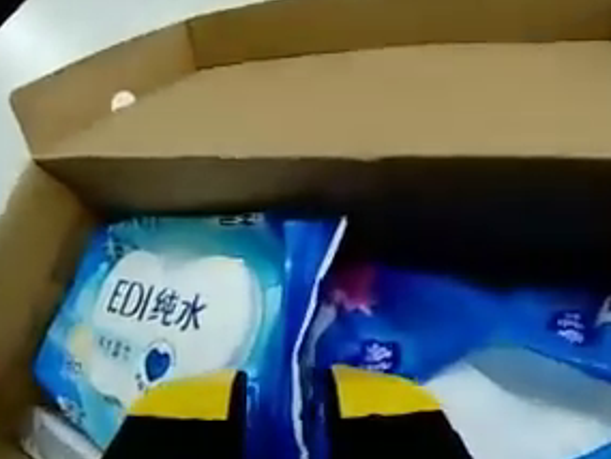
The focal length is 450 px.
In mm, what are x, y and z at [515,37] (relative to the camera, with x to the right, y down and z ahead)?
(112, -97, 203)

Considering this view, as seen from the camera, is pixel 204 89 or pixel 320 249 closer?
pixel 320 249

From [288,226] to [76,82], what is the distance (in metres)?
0.168

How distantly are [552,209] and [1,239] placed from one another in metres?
0.233

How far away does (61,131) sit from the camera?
219 mm

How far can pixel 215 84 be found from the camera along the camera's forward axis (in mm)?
248

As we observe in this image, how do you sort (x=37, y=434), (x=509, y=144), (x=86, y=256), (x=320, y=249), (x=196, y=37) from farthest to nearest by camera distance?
(x=196, y=37) > (x=86, y=256) > (x=37, y=434) > (x=320, y=249) > (x=509, y=144)

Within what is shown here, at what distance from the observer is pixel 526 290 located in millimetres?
120

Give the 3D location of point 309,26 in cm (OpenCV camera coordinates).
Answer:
(0.3, -12.2, 25.3)

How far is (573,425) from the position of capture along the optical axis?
9.2 centimetres

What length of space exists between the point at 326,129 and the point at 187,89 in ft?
0.495

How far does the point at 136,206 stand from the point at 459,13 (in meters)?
0.194

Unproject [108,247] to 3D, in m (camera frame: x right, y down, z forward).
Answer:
(-0.105, 0.012, 0.225)

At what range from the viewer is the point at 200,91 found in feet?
0.783

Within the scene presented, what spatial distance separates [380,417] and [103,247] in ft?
0.621

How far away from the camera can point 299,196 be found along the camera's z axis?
14.2 cm

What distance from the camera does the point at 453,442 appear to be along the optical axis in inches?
2.99

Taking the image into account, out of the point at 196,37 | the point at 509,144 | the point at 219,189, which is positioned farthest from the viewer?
the point at 196,37

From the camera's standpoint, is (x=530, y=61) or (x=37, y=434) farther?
(x=37, y=434)

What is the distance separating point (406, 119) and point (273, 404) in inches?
3.72

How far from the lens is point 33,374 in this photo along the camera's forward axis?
0.676ft

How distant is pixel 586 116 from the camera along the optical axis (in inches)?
4.24
